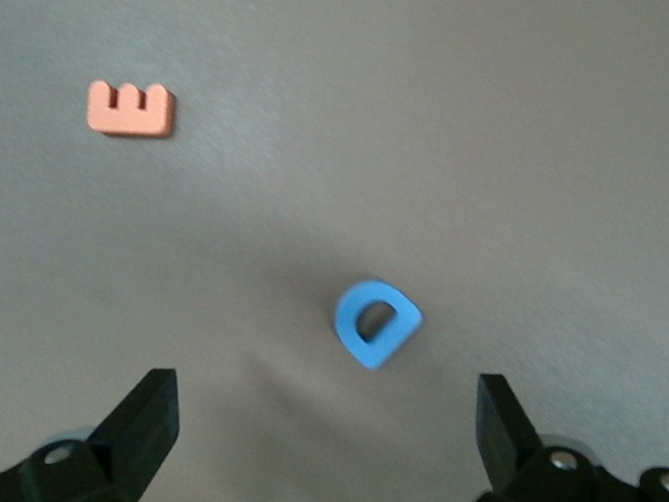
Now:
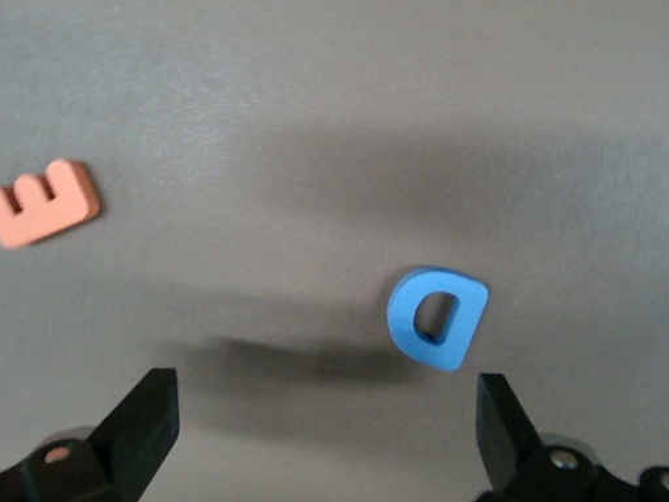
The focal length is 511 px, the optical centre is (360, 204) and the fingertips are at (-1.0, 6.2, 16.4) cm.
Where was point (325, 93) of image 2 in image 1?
[364, 123]
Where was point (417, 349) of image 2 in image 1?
[352, 341]
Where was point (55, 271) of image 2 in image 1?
[113, 162]
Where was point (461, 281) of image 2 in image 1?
[406, 301]
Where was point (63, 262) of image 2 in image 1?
[124, 159]
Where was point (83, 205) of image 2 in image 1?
[160, 124]
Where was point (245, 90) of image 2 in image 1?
[311, 97]
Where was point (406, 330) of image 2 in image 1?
[348, 323]
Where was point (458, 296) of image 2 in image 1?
[399, 313]
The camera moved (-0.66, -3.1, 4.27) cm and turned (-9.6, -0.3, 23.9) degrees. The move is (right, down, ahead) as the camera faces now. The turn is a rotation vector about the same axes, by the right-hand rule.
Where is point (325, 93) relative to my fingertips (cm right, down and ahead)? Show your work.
In image 1: (364, 123)
Lens distortion: small
With the camera's turn undone = (364, 123) rotated by (9.6, 0.3, -23.9) degrees = (314, 40)
Shift in y = 40 - 93 = -53 px
Pixels from centre = 40 - 204 = -164 px
Depth = (focal length × move down - pixels from centre × move ahead) / shift = (511 × (-3.1) - (-164) × 4.27) / (-53) = (-1584.1 - (-700.28)) / (-53) = -883.82 / (-53) = 16.7 cm
Right of the camera = (x - centre x) × depth / focal length = (325 - 360) × 16.7 / 511 = -1.1 cm
Down from the camera = (y - centre y) × depth / focal length = (93 - 204) × 16.7 / 511 = -3.6 cm
Offset = (right, down, depth) - fingertips = (-1.1, -3.6, 16.7) - (-1.0, 6.2, 16.4) = (-0.1, -9.8, 0.3) cm
Is that point where the fingertips would close? no
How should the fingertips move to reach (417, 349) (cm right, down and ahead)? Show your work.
In image 1: (352, 341)
Lens distortion: small
With the camera's turn undone = (352, 341) rotated by (9.6, 0.3, -23.9) degrees = (392, 246)
Shift in y = 246 - 349 = -103 px
Pixels from centre = 246 - 204 = 42 px
Depth = (focal length × move down - pixels from centre × move ahead) / shift = (511 × (-3.1) - 42 × 4.27) / (-103) = (-1584.1 - 179.34) / (-103) = -1763.44 / (-103) = 17.1 cm
Right of the camera = (x - centre x) × depth / focal length = (417 - 360) × 17.1 / 511 = 1.9 cm
Down from the camera = (y - centre y) × depth / focal length = (349 - 204) × 17.1 / 511 = 4.9 cm
Offset = (right, down, depth) - fingertips = (1.9, 4.9, 17.1) - (-1.0, 6.2, 16.4) = (2.9, -1.3, 0.7) cm
Is that point where the fingertips would close? maybe
